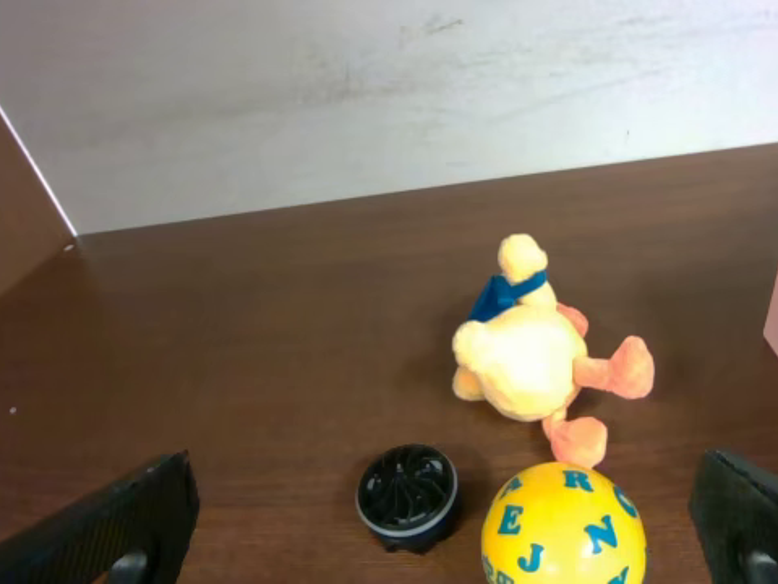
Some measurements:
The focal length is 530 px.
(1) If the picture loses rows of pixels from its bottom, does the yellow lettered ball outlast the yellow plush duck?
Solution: no
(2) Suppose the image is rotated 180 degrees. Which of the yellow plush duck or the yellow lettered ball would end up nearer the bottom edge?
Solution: the yellow plush duck
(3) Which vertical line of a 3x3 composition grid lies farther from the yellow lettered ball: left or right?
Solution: left
